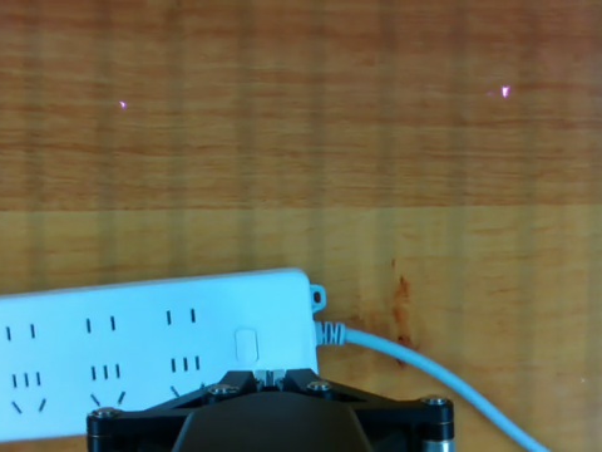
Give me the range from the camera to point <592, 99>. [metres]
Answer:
0.330 m
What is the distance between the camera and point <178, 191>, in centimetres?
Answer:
32.2 cm
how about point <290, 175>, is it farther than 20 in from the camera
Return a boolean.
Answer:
False
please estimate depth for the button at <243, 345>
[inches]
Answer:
11.8 in
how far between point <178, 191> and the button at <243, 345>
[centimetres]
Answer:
9.5 cm
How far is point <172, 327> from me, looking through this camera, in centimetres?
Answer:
29.6 cm
